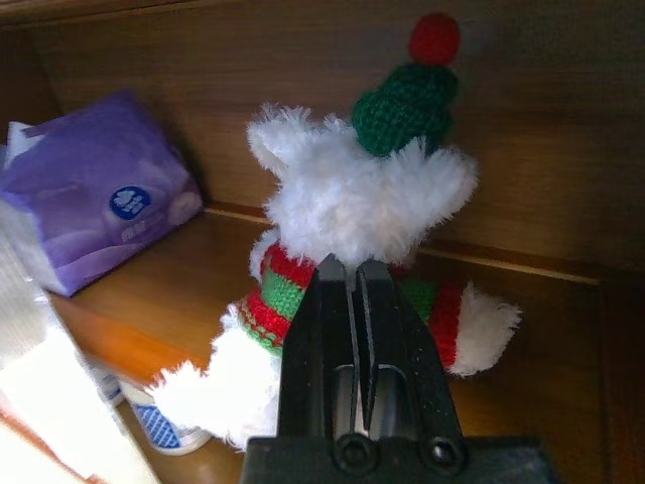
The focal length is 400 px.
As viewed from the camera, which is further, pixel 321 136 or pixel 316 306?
pixel 321 136

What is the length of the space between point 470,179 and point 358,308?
5.1 centimetres

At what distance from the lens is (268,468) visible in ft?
0.193

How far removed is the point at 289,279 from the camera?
12.8 centimetres

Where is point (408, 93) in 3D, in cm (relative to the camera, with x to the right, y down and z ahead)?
(2.8, -4.6, 12.3)

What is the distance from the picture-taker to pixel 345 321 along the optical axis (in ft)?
0.269

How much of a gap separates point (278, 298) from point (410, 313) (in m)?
0.059

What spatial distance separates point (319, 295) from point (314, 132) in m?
0.060

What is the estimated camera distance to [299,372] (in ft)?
0.240

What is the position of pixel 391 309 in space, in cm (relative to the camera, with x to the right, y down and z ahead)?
(1.5, 1.4, 8.2)

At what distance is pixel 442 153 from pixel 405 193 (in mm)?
16

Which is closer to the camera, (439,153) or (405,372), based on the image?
(405,372)

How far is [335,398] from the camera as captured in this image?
7.5cm

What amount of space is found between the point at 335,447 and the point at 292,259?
7.2cm

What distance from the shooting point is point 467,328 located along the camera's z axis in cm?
13.3

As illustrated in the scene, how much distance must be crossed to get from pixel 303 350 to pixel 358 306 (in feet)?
0.082

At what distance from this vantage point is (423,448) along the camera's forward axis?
2.44 inches

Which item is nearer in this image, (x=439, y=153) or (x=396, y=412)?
(x=396, y=412)

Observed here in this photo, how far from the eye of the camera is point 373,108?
0.120 m

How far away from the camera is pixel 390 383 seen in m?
0.072

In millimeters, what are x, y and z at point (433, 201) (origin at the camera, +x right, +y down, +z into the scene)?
(33, -11, 112)
